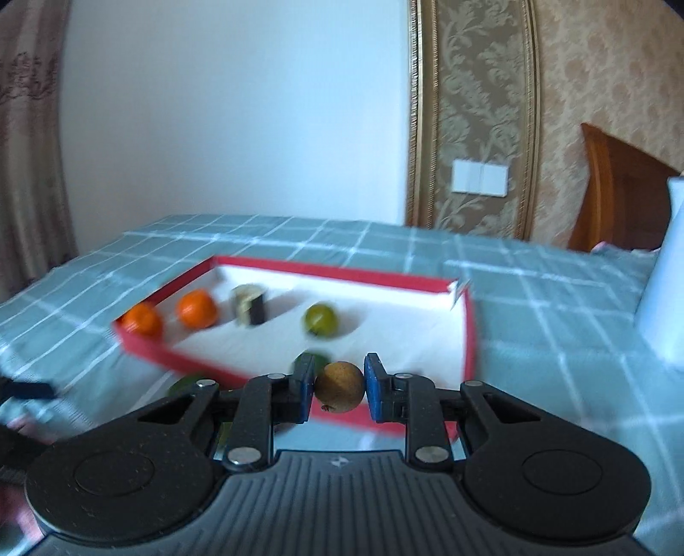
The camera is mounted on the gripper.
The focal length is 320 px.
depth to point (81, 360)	243 mm
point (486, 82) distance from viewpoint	674 mm
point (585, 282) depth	415 mm
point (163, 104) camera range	766 mm
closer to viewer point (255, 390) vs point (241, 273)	point (255, 390)
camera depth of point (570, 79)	678 mm
